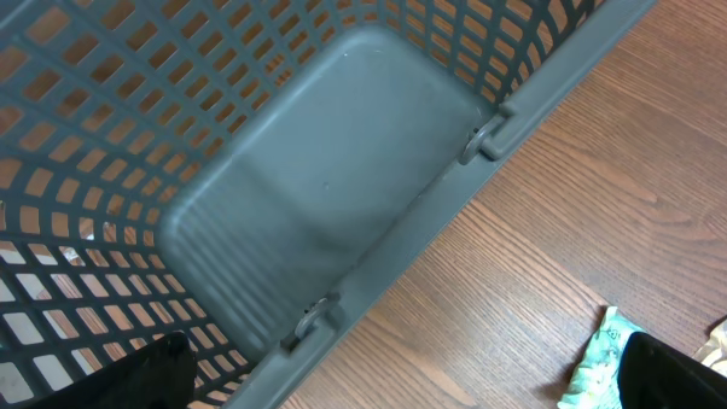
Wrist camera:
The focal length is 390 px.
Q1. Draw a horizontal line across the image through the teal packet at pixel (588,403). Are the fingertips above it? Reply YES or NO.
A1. YES.

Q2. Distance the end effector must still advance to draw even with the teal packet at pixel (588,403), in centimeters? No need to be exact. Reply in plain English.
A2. The teal packet at pixel (588,403) lies ahead of the gripper tips, along the gripper axis, by 17 cm.

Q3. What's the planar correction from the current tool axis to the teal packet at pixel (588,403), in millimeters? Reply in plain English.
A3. The in-plane displacement from the gripper axis to the teal packet at pixel (588,403) amounts to 177 mm right and 227 mm down.

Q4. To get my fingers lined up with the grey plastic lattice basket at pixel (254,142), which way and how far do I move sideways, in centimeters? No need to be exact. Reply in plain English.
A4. Measured sideways from the fingers, the position of the grey plastic lattice basket at pixel (254,142) is 15 cm left.

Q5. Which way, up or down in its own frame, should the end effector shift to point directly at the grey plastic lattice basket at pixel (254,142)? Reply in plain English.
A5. In the end effector's frame, pointing straight at the grey plastic lattice basket at pixel (254,142) requires the gripper to move down.

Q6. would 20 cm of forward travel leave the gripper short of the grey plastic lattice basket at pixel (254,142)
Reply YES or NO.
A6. YES

